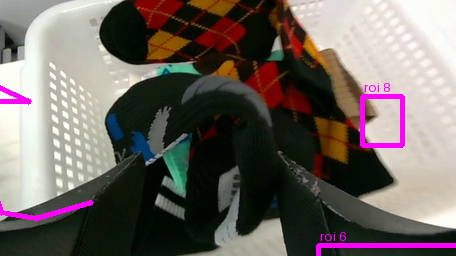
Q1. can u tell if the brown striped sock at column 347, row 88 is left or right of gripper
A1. Right.

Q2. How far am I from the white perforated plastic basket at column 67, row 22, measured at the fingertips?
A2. Around 8.0 in.

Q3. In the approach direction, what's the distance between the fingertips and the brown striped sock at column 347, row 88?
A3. Around 4.7 in.

